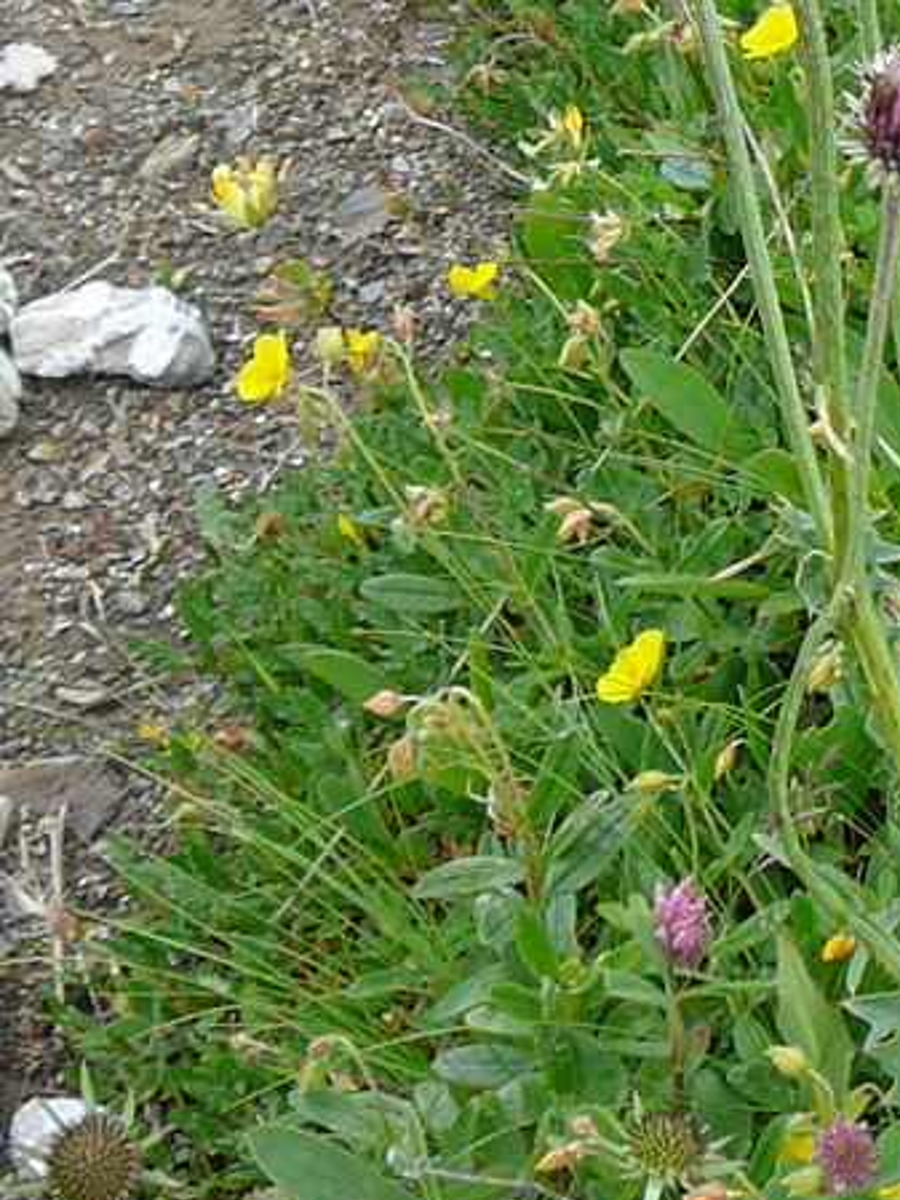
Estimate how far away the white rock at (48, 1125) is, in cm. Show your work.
Edges: (76, 1097), (20, 1177)
Real size ≈ 3.0 cm
Apparent size = √((76 - 20)² + (1177 - 1097)²) = 98 px
Focal length ≈ 3210 px
Distance = focal length × real size / apparent size = 3210 × 3.0 / 98 = 98.3 cm
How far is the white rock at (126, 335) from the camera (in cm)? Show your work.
Edges: (11, 327), (210, 340)
Real size ≈ 7.6 cm
Apparent size = √((210 - 11)² + (340 - 327)²) = 199 px
Distance = focal length × real size / apparent size = 3210 × 7.6 / 199 = 122.6 cm
